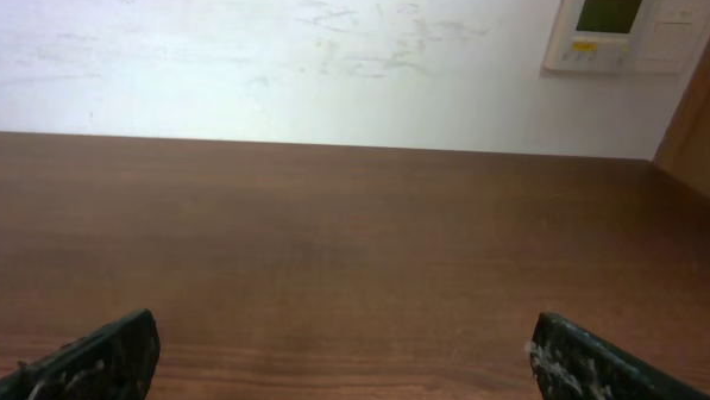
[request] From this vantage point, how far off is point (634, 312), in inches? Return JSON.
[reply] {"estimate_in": 13.6}
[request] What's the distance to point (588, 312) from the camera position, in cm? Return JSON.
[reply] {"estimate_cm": 34.1}
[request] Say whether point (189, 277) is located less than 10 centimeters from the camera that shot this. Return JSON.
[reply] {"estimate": false}
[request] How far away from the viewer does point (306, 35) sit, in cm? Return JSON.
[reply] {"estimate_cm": 53.4}
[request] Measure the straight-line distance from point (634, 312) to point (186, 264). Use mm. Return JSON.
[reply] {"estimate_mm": 407}
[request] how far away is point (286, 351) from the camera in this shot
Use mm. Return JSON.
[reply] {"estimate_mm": 284}
